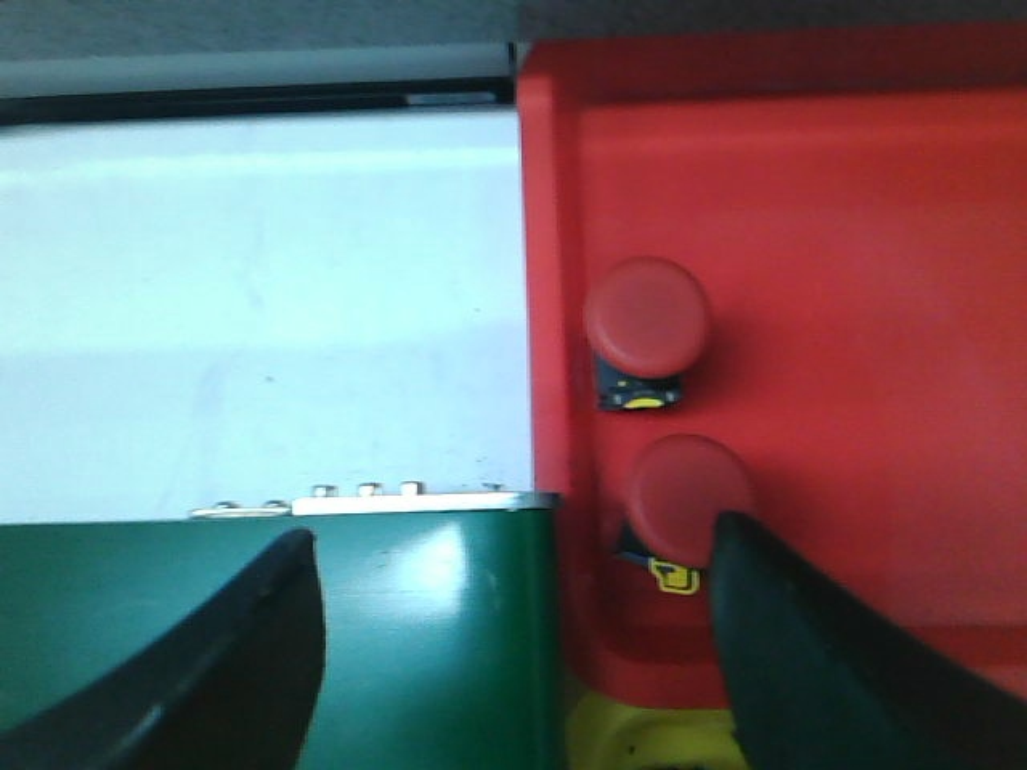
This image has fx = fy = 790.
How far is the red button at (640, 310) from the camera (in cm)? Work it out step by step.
Actual size ≈ 3.7 cm
Opposite edges: (605, 275), (692, 362)
Size in the image = √((692 − 605)² + (362 − 275)²) = 123 px
Depth = focal length × actual size ÷ size in the image = 790 × 3.7 ÷ 123 = 23.8 cm
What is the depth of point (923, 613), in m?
0.281
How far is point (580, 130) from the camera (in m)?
0.332
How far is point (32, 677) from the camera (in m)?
0.231
